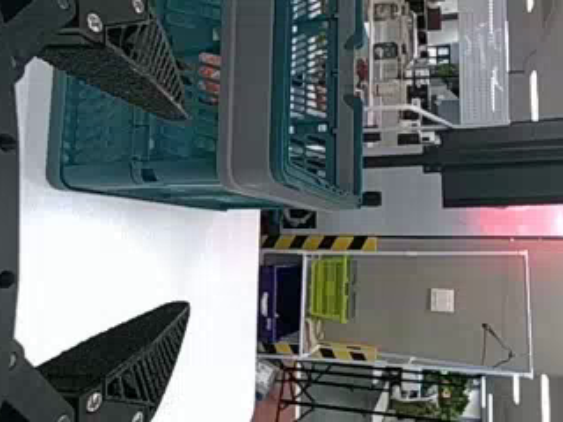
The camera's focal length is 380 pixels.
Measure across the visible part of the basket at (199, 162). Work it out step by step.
Physical size ~ 39.3 cm
Opposite edges: (55, 104), (361, 104)
Size in pixels = 361 - 55 = 306 px
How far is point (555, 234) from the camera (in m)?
2.081
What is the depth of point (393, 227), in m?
2.299
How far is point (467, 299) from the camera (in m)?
2.112
